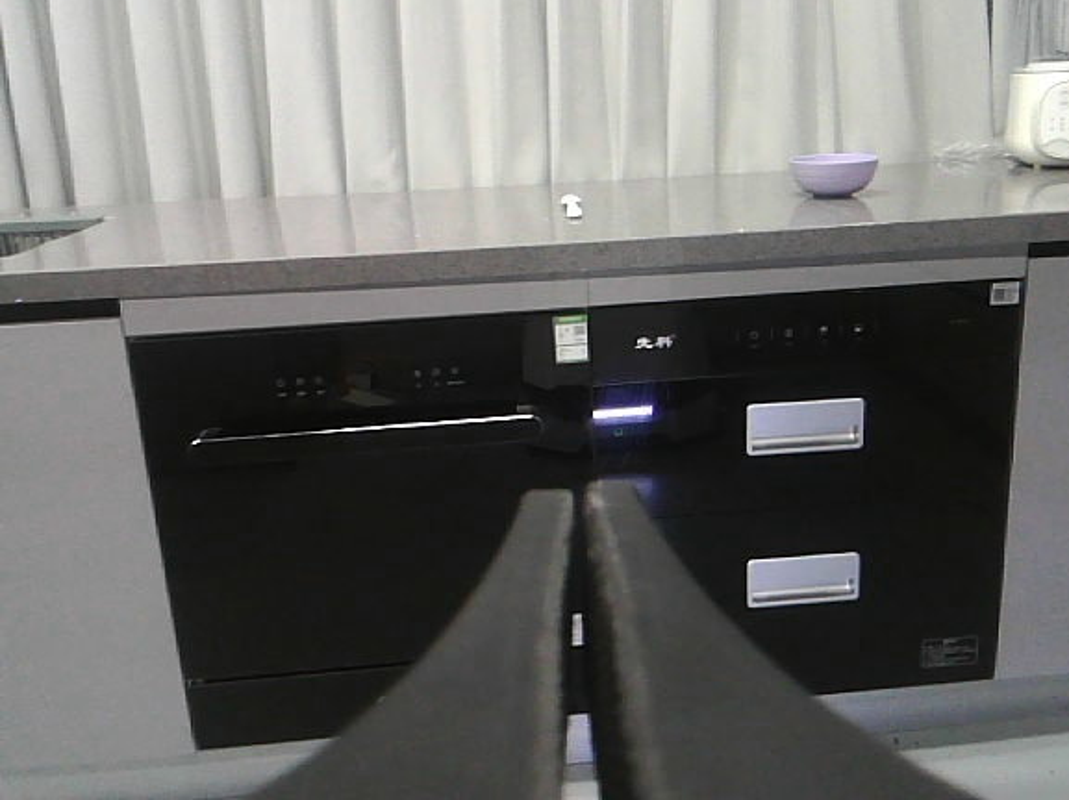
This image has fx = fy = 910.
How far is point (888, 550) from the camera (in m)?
1.327
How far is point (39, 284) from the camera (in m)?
1.137
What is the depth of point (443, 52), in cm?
172.4
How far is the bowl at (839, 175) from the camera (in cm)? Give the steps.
Physical size ≈ 11.5 cm
Edge pixels: (793, 175), (873, 175)
Apparent size = 873 − 793 = 80 px
Distance = focal length × physical size ÷ apparent size = 910 × 11.5 ÷ 80 = 130.8 cm
